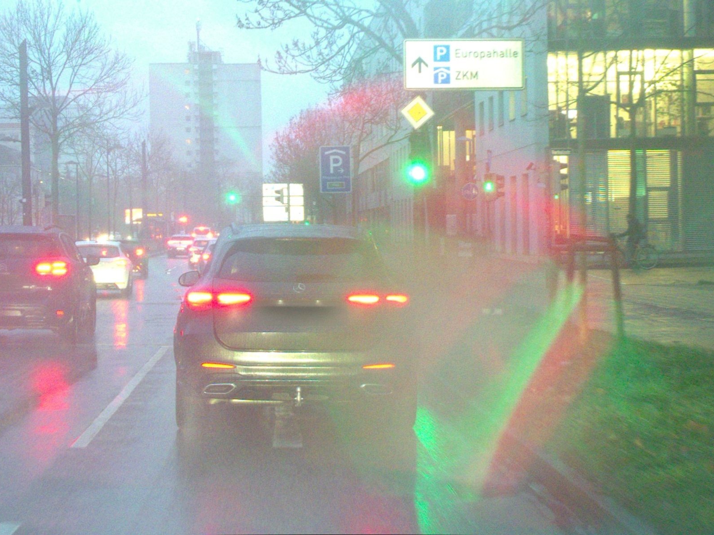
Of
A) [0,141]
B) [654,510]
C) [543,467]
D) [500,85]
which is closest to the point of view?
[654,510]

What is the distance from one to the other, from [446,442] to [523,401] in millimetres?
1430

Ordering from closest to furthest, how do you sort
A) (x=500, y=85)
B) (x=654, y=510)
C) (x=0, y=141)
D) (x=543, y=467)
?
(x=654, y=510)
(x=543, y=467)
(x=0, y=141)
(x=500, y=85)

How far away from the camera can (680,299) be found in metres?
24.9

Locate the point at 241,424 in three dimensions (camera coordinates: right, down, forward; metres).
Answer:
(-0.81, 1.09, 10.68)

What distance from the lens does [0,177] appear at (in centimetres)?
1992

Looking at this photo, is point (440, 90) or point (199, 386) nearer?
point (199, 386)

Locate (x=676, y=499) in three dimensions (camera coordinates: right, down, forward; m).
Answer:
(1.61, 1.16, 7.74)

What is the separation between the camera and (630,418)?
10.2 meters

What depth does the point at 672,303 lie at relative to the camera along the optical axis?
81.4 ft

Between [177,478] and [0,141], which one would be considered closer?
[177,478]

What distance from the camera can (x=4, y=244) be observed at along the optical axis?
65.5ft

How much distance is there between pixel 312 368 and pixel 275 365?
27 centimetres

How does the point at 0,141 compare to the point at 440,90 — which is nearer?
the point at 0,141

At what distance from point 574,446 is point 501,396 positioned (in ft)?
10.5

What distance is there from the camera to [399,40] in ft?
81.7

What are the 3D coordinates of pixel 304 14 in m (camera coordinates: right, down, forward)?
(-0.99, -4.72, 28.76)

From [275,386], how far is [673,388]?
3.37 meters

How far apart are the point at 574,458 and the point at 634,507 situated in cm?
168

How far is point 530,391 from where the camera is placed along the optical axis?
41.9 ft

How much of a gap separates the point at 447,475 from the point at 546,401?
1293 millimetres

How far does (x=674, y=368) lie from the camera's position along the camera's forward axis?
1385 centimetres

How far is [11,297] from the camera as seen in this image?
65.3 ft
